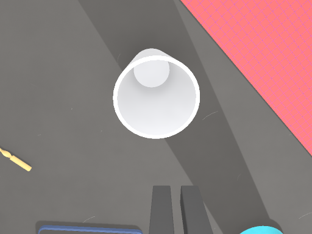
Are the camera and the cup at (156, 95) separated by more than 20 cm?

yes

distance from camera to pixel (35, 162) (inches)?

13.9 in

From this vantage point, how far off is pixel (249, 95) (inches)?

13.1 in

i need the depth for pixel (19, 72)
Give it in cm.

30.9 cm

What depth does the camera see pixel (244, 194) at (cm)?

38.8 cm

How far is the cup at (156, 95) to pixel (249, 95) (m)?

0.119 m

